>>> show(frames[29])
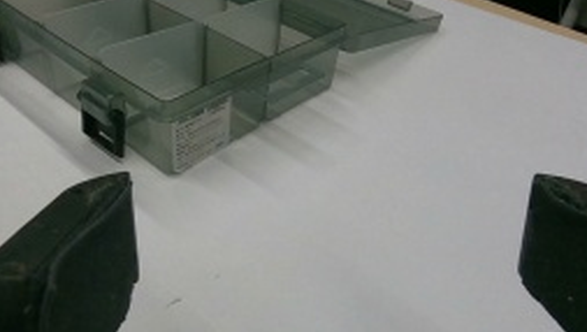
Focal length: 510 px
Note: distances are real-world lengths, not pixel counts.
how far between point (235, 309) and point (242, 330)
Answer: 0.9 centimetres
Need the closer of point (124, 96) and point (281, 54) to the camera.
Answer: point (124, 96)
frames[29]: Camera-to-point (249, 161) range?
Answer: 24.5 centimetres
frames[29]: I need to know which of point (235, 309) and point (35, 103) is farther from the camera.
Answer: point (35, 103)
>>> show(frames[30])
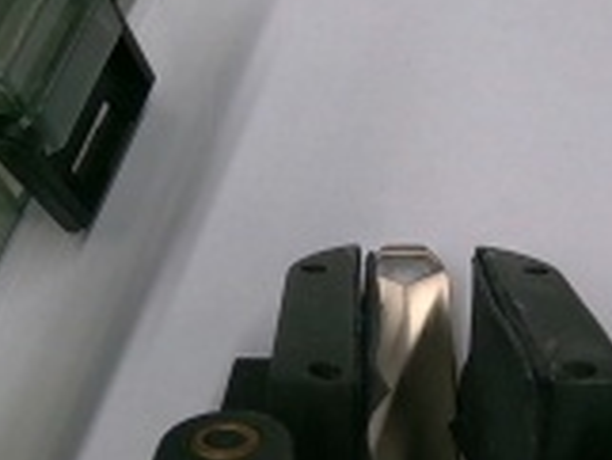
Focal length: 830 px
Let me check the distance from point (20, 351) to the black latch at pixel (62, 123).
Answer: 3.3 centimetres
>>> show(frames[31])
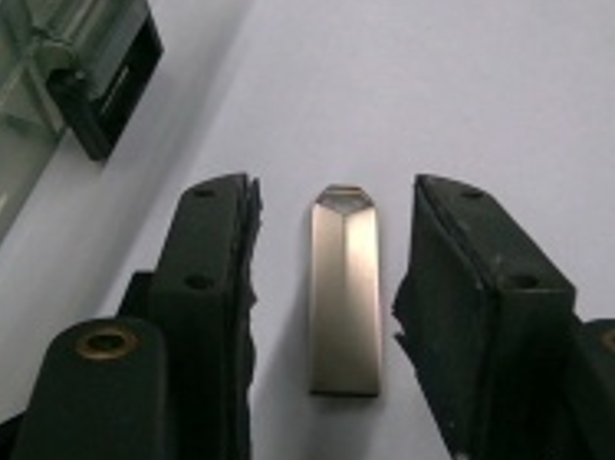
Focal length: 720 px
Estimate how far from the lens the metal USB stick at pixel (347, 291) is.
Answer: 12.9 centimetres
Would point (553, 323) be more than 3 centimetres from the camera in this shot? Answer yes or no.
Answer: yes
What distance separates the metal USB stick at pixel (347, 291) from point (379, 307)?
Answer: 0.7 centimetres
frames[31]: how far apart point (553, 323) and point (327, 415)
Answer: 6.2 centimetres
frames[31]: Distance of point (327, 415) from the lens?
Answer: 12.2 centimetres
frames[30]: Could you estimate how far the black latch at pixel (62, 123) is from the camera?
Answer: 10.7 centimetres
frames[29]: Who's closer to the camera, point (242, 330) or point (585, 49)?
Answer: point (242, 330)
